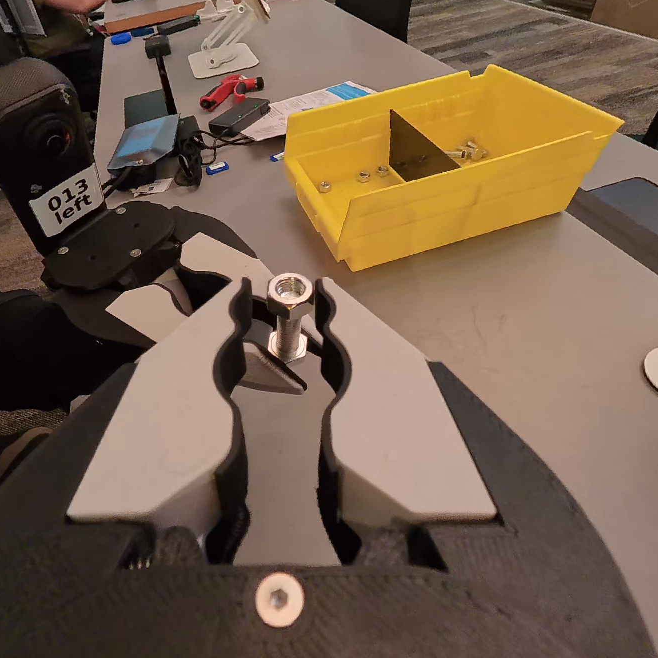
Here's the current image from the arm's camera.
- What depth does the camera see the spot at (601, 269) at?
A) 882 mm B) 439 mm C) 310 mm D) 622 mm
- B) 439 mm
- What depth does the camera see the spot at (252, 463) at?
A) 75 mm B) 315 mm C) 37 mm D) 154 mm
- B) 315 mm
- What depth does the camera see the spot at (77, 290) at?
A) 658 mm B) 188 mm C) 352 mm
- B) 188 mm
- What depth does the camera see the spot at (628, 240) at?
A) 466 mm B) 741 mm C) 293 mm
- A) 466 mm
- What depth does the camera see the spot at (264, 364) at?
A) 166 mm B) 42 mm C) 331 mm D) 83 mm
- A) 166 mm
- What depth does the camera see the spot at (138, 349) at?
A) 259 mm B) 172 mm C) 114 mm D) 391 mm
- B) 172 mm
